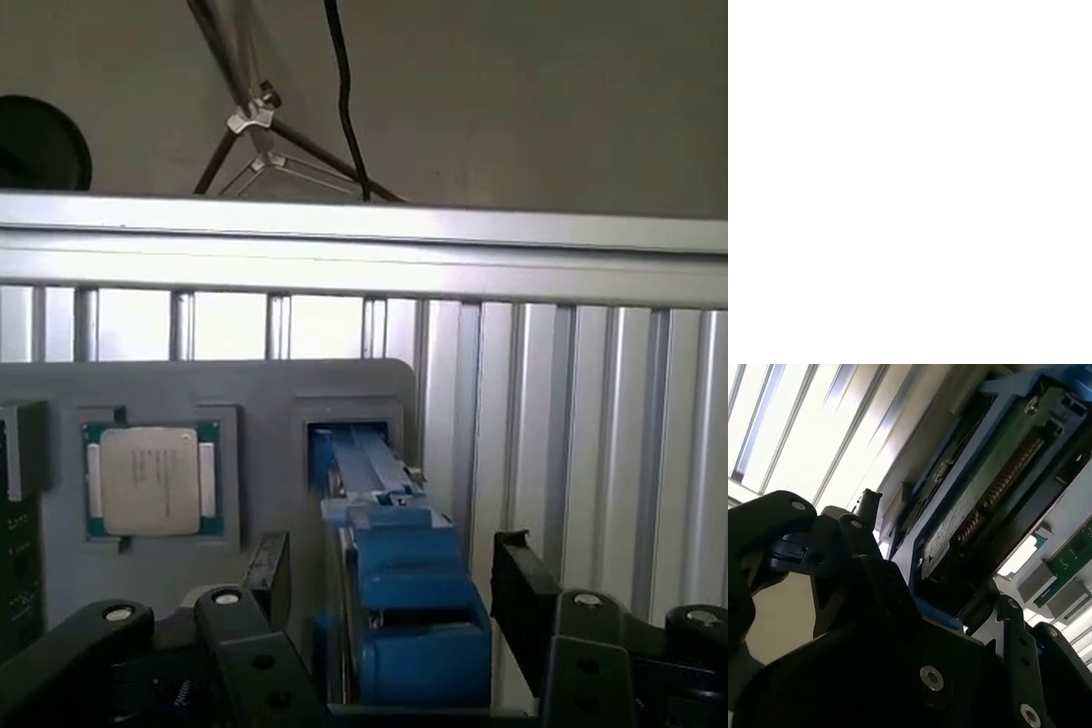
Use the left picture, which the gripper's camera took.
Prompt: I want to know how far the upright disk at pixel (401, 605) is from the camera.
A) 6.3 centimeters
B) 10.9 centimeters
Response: B)

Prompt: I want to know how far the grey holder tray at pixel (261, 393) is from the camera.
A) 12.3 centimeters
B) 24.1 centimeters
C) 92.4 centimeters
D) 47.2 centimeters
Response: B)

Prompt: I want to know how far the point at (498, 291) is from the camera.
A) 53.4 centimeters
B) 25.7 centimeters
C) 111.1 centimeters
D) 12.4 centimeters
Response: B)

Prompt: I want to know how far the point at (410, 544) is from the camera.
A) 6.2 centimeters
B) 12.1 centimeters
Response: B)

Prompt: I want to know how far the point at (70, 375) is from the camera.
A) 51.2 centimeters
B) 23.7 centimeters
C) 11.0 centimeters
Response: B)

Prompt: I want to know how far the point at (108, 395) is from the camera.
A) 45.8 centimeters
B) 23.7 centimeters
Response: B)

